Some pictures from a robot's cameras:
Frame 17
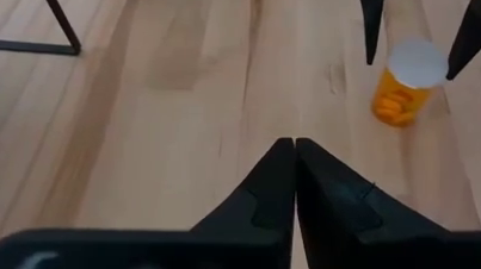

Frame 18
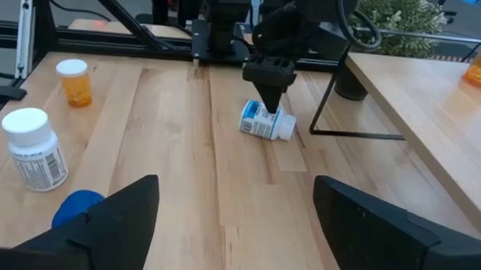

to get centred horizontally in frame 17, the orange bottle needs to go left.
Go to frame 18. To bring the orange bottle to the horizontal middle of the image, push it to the right.
